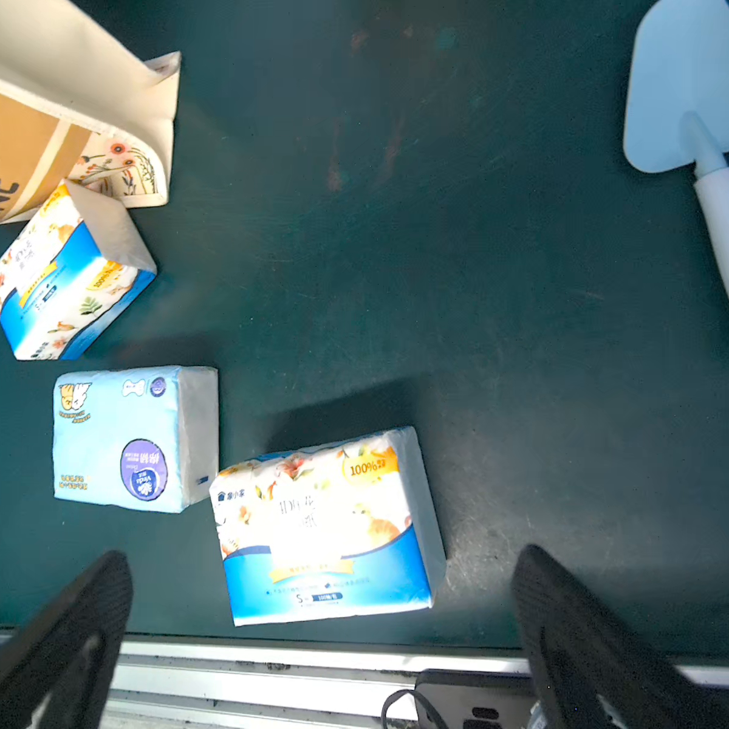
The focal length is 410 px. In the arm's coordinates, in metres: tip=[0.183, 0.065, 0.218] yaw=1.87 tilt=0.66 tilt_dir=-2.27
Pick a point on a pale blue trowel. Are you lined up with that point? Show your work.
Pale blue trowel: pixel (707, 97)
Spot straight below the gripper: (430, 444)
Gap right in the picture ≈ 0.157 m
Gap up in the picture ≈ 0.194 m
Picture right, in the arm's axes = (cos(yaw), sin(yaw)) = (cos(1.87), sin(1.87)) = (-0.295, 0.956)
Picture up, in the arm's axes = (-sin(yaw), cos(yaw)) = (-0.956, -0.295)
Move = gap right × picture right + gap up × picture up = 0.157 × (-0.295, 0.956) + 0.194 × (-0.956, -0.295) = (-0.232, 0.093) m
Target = tip + move = (0.183, 0.065) + (-0.232, 0.093) = (-0.049, 0.158) m
Distance to move = √((-0.232)² + 0.093²) = 0.250 m
Lined up (within 0.02 m)? 0.250 ≥ 0.02, so no
